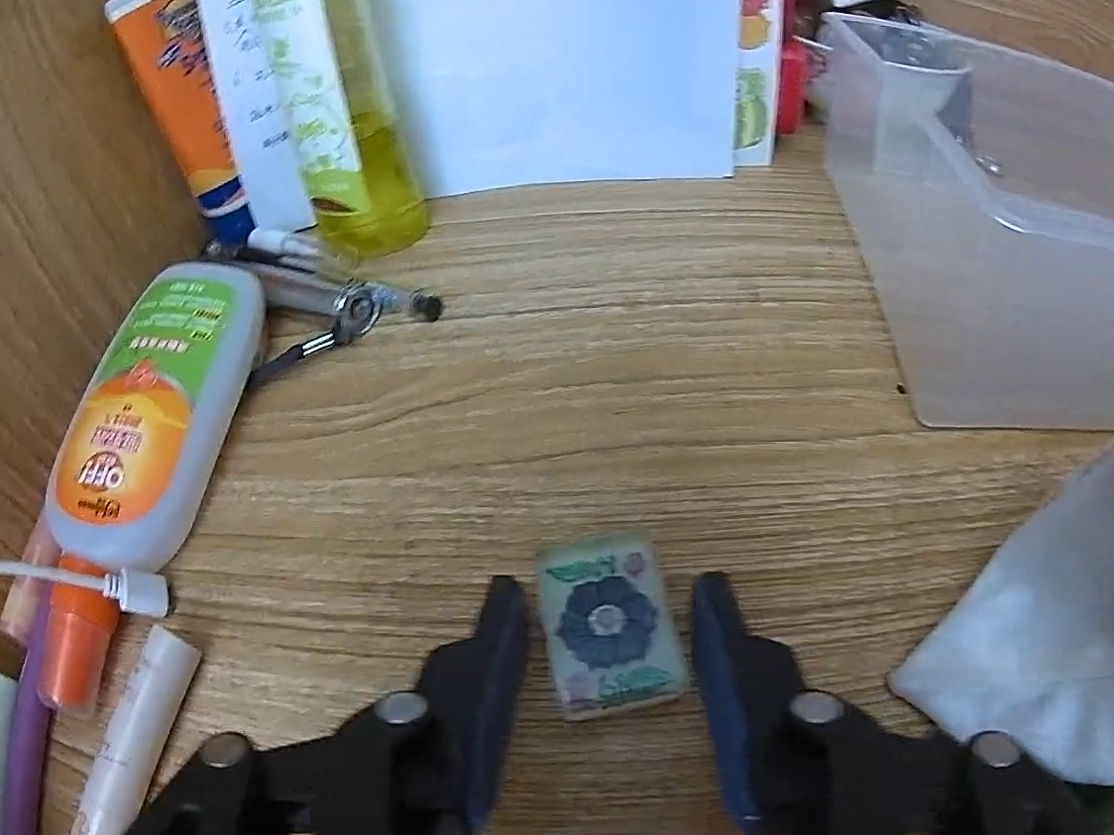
> the depth at the translucent plastic bin?
Depth: 9.9 cm.
> Do you know how wide the dark flower design is?
That'd be about 1.9 cm.
